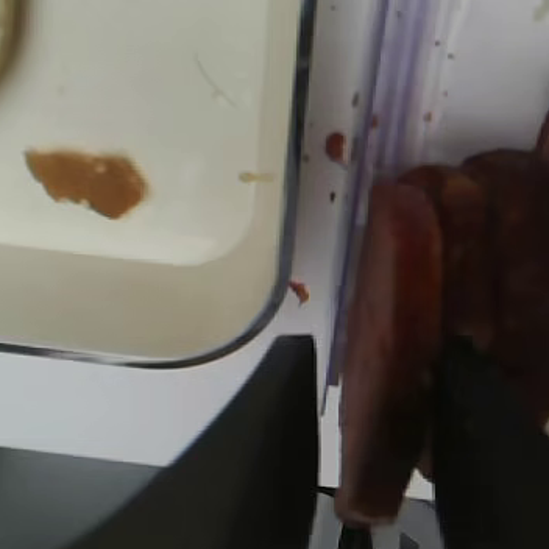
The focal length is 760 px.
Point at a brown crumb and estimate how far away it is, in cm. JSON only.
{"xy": [85, 181], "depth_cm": 17.0}
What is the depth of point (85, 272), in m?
0.178
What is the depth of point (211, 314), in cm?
17.0
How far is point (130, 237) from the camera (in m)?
0.177
